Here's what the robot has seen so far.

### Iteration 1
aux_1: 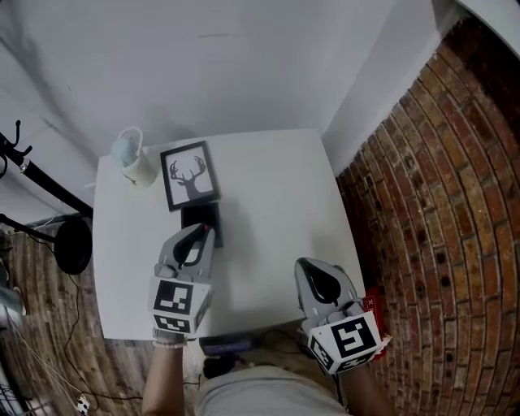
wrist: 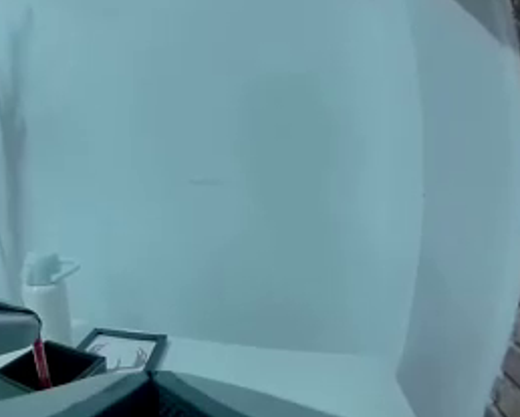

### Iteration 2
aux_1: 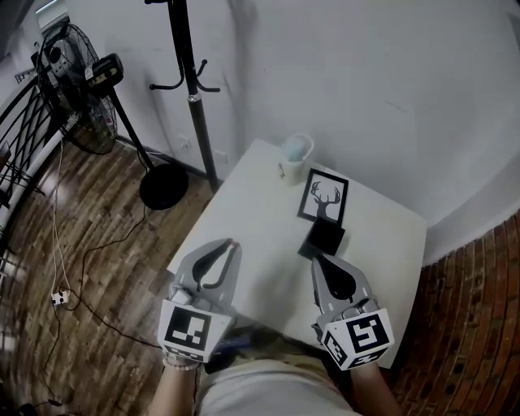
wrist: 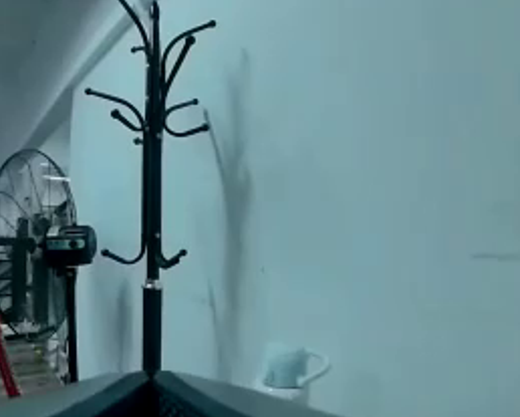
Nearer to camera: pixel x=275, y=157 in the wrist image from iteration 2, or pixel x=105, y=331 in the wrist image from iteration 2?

Pixel x=275, y=157 in the wrist image from iteration 2 is closer to the camera.

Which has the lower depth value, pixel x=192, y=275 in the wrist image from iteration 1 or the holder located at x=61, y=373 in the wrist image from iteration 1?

The holder located at x=61, y=373 in the wrist image from iteration 1 is closest.

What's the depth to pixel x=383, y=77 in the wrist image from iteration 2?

Roughly 58.9 centimetres from the viewpoint.

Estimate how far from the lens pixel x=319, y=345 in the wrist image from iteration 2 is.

I'd say 62.6 centimetres.

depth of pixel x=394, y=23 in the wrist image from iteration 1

Around 51.5 centimetres.

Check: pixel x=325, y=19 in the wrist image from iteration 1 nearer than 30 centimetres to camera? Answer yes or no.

No.

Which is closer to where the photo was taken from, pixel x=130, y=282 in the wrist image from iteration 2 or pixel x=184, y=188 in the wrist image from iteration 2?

It's pixel x=184, y=188 in the wrist image from iteration 2.

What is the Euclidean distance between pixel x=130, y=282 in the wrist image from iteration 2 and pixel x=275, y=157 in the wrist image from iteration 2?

About 77.8 centimetres apart.

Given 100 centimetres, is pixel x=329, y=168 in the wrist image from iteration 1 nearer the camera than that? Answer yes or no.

Yes.

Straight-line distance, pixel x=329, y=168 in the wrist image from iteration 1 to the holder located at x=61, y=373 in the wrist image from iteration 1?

My estimate is 56.7 centimetres.

